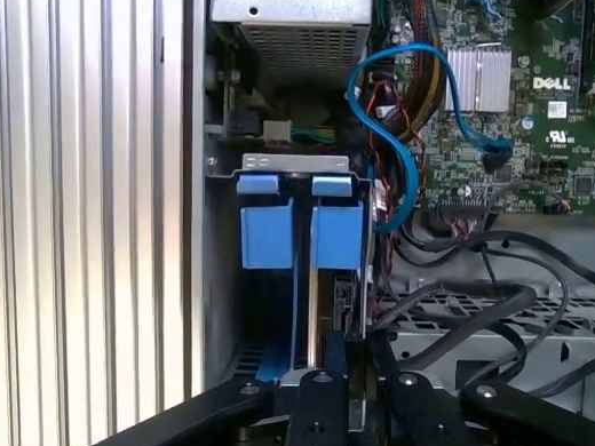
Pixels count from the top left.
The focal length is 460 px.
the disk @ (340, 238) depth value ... 19 centimeters.
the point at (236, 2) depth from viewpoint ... 17 centimeters.
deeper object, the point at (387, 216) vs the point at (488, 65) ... The point at (488, 65).
